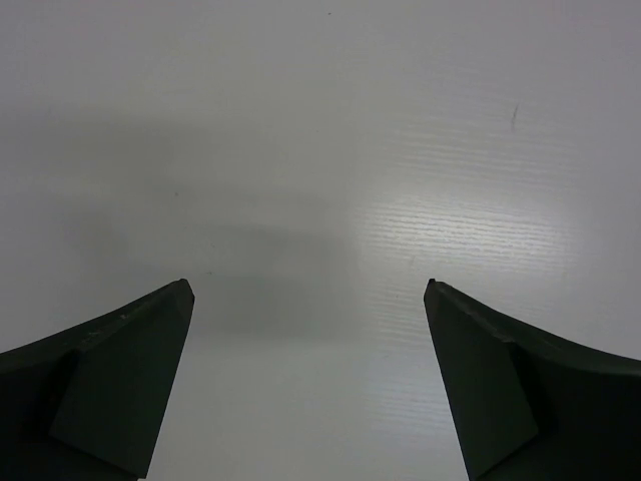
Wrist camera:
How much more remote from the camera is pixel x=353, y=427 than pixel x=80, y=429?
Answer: 6.9 inches
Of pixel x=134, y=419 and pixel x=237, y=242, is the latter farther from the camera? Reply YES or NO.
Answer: YES
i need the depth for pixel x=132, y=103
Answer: 9.2 inches
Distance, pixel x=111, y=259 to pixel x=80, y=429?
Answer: 7.1 inches
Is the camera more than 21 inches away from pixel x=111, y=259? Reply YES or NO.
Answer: NO
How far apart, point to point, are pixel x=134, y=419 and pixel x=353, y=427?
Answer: 7.2 inches
